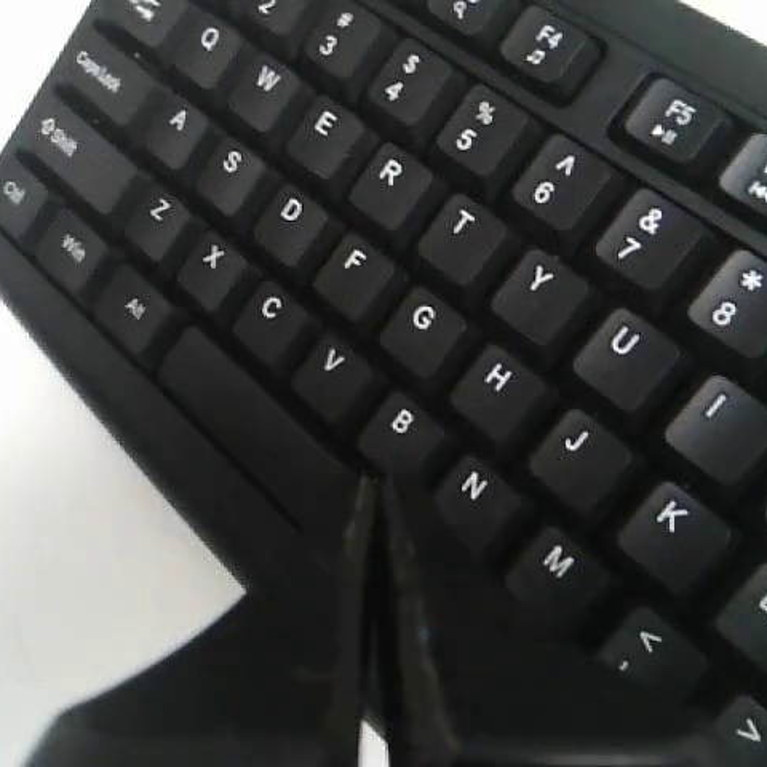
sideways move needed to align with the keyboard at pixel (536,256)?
right 3.1 cm

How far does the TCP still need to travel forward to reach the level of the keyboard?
4.4 cm

